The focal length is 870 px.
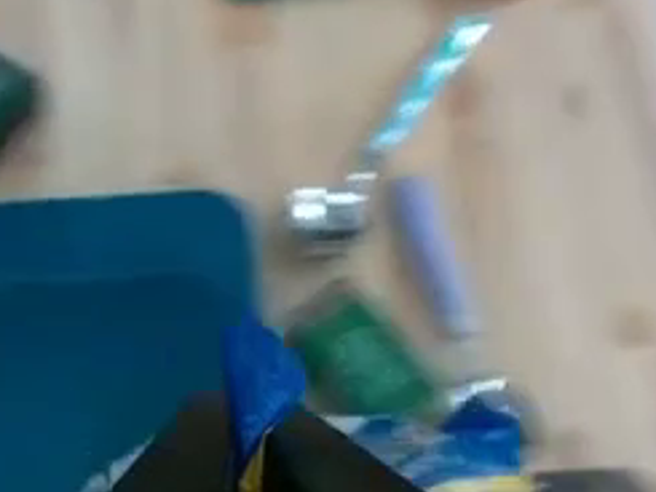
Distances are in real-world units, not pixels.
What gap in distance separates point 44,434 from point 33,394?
21 millimetres

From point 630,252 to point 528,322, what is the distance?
7.5 cm

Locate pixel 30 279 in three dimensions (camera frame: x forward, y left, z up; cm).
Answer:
(42.6, 15.1, -1.7)

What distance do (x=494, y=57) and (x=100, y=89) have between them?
0.235 meters

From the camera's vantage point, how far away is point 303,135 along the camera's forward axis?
503 millimetres

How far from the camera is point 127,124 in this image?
1.590 feet

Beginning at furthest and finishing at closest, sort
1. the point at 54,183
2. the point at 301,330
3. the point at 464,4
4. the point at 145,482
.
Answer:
the point at 464,4, the point at 54,183, the point at 301,330, the point at 145,482

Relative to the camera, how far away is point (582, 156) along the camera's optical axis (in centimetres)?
53.2

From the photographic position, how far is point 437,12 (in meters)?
0.558

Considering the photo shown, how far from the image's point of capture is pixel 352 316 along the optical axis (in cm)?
41.8

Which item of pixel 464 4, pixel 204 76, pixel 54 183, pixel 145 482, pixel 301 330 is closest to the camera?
pixel 145 482

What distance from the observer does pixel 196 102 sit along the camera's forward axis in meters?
0.499

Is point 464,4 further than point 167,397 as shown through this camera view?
Yes

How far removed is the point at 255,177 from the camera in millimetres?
486

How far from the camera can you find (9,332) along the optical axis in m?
0.418

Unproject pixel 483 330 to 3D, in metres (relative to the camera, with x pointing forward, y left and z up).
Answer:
(0.474, -0.078, -0.045)

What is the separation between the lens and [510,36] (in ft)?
1.837

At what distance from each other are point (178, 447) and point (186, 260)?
0.356 m

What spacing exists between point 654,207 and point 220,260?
253 millimetres

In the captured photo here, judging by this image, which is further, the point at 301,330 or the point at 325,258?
the point at 325,258

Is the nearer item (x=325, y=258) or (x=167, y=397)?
(x=167, y=397)

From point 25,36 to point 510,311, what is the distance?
31.5 cm

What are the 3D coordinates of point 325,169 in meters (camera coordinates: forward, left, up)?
(0.496, 0.004, 0.042)
